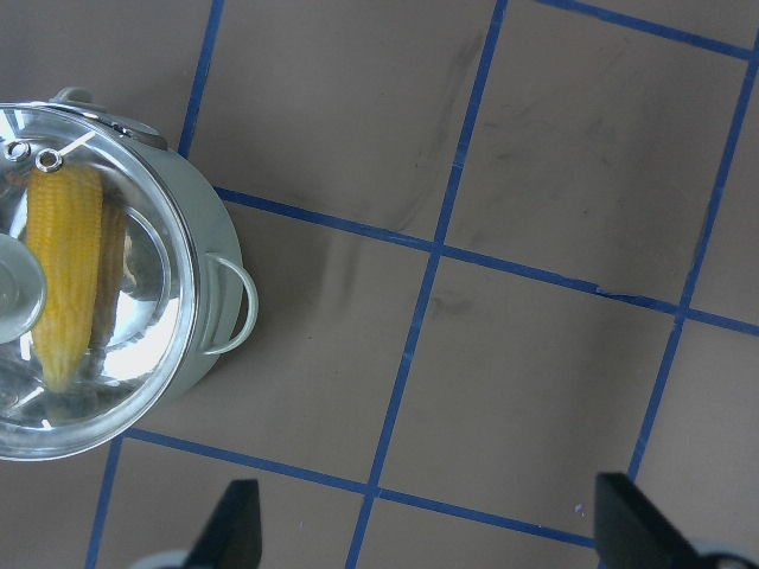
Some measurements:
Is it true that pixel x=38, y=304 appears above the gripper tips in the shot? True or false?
True.
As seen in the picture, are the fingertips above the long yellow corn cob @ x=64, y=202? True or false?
False.
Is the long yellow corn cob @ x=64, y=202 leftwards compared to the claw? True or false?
True.
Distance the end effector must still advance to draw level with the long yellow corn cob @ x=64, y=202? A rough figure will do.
~0.26 meters.
